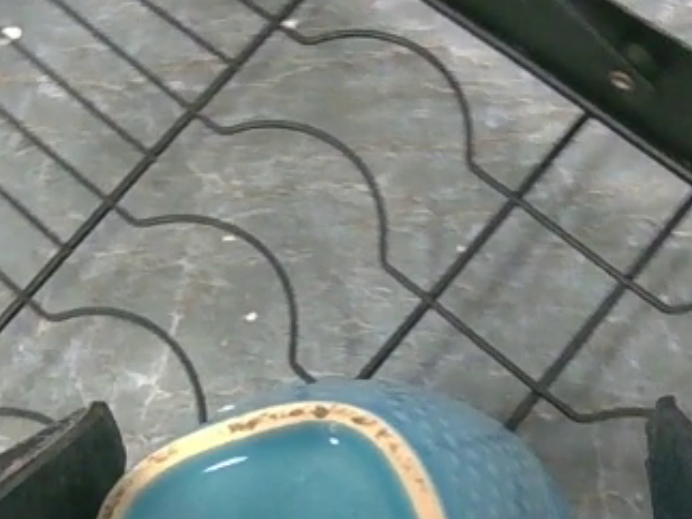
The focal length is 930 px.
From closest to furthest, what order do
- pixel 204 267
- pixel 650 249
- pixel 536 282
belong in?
1. pixel 650 249
2. pixel 536 282
3. pixel 204 267

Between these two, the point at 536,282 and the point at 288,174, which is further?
the point at 288,174

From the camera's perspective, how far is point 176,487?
0.118 meters

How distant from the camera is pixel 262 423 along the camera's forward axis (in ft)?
0.392

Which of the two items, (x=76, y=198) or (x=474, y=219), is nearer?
(x=474, y=219)

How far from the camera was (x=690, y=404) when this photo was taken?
0.778 feet

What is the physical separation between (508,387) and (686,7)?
12.8 centimetres

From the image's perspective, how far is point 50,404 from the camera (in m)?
0.271

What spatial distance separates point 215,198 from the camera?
28.2 centimetres

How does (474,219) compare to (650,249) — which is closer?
(650,249)

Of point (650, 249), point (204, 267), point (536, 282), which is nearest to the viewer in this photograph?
point (650, 249)

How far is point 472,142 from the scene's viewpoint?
0.273m

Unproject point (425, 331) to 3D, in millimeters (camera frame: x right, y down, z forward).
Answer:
(22, 20, 255)

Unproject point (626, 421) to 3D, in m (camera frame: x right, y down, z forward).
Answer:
(0.074, 0.043, 0.239)

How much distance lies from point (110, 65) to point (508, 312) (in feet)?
0.495

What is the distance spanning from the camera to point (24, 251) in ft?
0.943

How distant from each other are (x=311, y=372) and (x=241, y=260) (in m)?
0.041

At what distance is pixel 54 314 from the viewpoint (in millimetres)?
280

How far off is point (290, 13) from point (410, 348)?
0.115 metres

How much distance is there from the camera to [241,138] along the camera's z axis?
0.943 ft

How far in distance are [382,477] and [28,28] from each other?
0.250 m

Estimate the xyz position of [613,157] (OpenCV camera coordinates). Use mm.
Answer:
(77, -29, 263)
